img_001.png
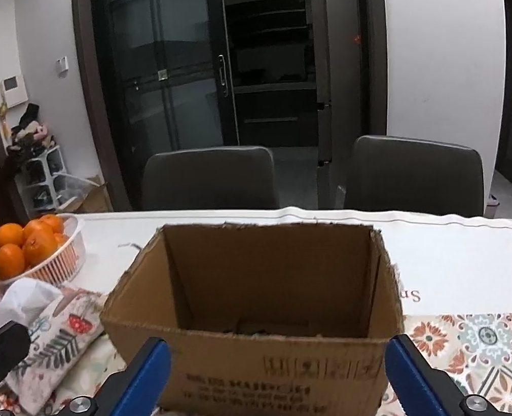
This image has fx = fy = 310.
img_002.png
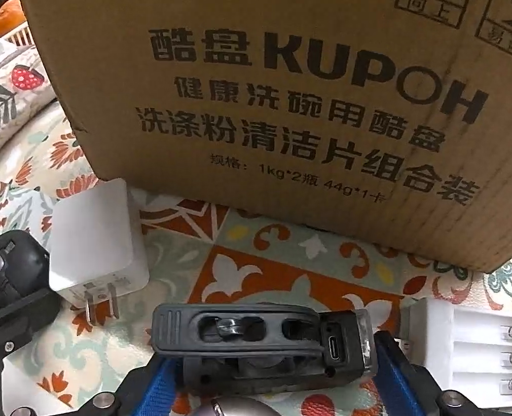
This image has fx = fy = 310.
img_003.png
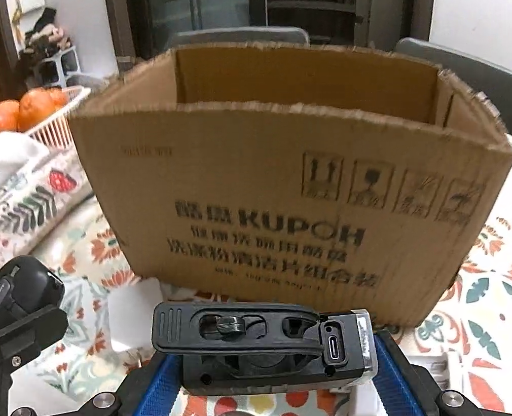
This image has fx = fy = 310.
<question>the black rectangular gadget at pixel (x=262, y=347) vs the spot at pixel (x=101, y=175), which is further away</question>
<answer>spot at pixel (x=101, y=175)</answer>
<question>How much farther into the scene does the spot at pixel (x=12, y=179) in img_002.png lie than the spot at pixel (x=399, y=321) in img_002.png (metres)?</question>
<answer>0.071</answer>
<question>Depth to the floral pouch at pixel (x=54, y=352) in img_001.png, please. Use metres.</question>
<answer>0.312</answer>
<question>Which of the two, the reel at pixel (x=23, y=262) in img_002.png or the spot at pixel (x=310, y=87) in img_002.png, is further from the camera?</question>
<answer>reel at pixel (x=23, y=262) in img_002.png</answer>
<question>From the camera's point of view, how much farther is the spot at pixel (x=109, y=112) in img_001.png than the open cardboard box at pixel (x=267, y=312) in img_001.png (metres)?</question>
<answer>1.295</answer>
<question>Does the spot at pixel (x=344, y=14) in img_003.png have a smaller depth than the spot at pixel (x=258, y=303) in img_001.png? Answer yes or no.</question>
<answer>No</answer>
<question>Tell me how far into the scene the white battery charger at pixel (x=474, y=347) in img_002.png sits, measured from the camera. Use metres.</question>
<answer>0.103</answer>
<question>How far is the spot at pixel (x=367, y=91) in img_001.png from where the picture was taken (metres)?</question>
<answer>1.390</answer>
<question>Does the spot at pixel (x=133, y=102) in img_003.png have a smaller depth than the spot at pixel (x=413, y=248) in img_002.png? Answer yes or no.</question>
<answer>No</answer>
